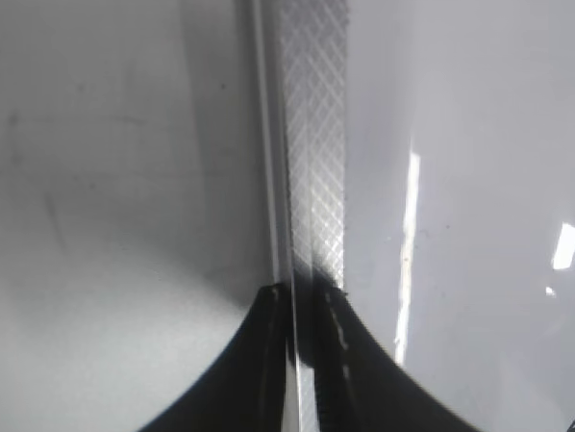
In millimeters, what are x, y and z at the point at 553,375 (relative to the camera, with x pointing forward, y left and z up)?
(189, -103, -62)

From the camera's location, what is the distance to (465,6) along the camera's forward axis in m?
0.10

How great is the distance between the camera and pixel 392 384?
7.8cm

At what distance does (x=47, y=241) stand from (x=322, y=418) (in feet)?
0.23

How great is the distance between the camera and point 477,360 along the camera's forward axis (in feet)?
0.54

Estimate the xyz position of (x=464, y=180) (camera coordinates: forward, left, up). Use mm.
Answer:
(128, -48, 10)

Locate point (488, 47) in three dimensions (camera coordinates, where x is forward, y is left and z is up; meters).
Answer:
(0.112, -0.048, 0.040)

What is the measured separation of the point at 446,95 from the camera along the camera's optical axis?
0.374ft

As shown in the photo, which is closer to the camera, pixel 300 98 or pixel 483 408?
pixel 300 98

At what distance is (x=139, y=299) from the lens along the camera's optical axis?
113 mm

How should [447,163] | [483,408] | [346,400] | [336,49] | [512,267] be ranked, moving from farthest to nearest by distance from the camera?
[483,408] → [512,267] → [447,163] → [336,49] → [346,400]

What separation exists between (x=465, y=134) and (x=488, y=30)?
0.03 meters

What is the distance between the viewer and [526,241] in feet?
0.48

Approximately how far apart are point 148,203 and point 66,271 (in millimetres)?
23

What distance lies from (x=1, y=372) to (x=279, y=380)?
0.212ft

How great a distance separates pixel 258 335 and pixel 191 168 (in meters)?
0.04

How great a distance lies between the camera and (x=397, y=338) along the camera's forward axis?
147 millimetres

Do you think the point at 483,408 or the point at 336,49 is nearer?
the point at 336,49

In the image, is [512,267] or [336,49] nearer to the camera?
[336,49]

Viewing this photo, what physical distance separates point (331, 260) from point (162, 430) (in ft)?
0.19

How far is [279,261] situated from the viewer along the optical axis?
12.1 centimetres

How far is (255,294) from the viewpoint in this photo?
12.4 cm

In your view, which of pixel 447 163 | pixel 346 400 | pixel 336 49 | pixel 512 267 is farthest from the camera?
pixel 512 267
